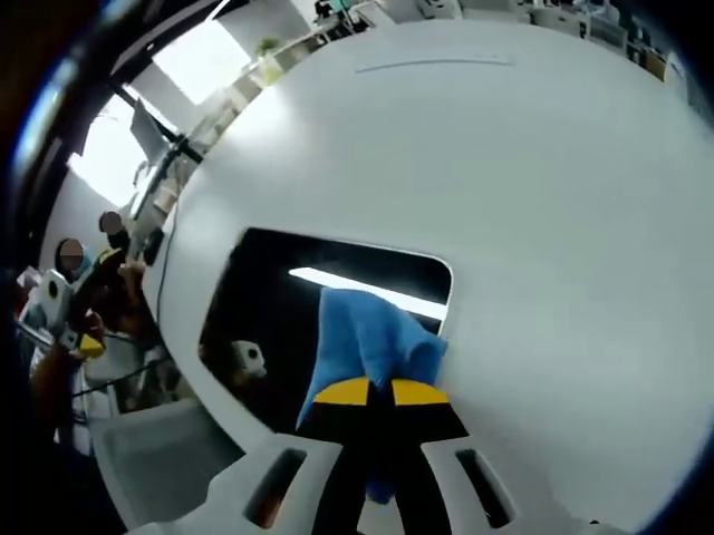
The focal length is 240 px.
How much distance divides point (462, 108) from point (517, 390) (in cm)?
26.4

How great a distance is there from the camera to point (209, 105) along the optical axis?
8.171ft

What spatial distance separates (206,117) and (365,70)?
165.44 inches

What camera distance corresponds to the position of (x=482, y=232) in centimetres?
14.5

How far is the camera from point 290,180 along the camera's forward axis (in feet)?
0.810

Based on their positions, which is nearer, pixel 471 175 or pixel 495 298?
pixel 495 298

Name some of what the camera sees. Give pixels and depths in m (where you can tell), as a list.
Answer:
- mirror [290, 295]
- person [78, 323]
- white tabletop [558, 201]: 0.128 m

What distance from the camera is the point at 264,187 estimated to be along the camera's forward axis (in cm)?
26.5

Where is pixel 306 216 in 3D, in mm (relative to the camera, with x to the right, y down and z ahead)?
(-59, -53, 212)

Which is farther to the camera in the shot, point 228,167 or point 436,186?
point 228,167

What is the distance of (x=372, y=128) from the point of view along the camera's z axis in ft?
0.757

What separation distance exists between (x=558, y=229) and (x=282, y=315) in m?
0.216

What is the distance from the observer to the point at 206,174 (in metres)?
0.419

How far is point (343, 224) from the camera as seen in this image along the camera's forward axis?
191 mm

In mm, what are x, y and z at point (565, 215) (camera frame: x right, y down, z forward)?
(141, -42, 123)

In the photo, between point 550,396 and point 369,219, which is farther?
point 369,219

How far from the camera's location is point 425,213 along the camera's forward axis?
16.6cm

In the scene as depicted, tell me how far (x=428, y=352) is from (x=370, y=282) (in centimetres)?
6.4
